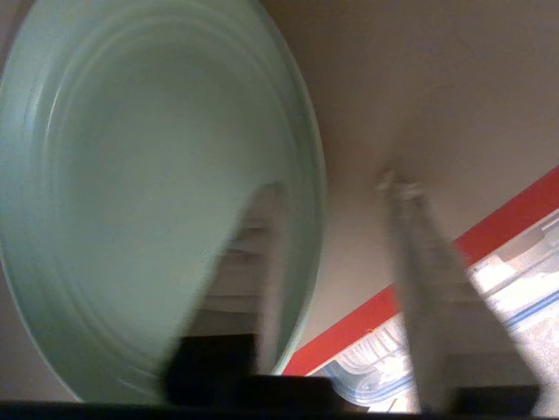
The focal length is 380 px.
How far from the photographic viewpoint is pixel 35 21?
0.176 m

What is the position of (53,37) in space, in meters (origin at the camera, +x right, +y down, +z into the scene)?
(-0.104, -0.080, 0.180)

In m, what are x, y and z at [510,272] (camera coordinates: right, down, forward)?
(0.177, 0.047, 0.274)

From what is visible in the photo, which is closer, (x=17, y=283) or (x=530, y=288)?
(x=17, y=283)

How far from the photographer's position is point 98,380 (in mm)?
185

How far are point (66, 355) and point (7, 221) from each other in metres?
0.075

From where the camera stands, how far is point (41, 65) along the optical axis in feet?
0.611

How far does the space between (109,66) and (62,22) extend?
0.026 metres

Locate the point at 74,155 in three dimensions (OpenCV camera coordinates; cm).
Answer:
(-10.7, -2.8, 20.3)

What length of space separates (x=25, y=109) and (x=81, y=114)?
1.01 inches

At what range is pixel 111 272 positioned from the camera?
202mm

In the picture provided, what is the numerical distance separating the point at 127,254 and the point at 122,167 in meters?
0.044

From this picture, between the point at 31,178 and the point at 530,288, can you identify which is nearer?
the point at 31,178

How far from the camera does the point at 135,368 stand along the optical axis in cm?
18.5

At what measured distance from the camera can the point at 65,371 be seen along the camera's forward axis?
0.617 ft

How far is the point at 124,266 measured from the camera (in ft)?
0.652

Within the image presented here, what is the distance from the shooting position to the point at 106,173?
19.8cm

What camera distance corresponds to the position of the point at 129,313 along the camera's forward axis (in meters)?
0.197

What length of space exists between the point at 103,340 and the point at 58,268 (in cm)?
4.7

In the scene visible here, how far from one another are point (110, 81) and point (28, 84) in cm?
4.1
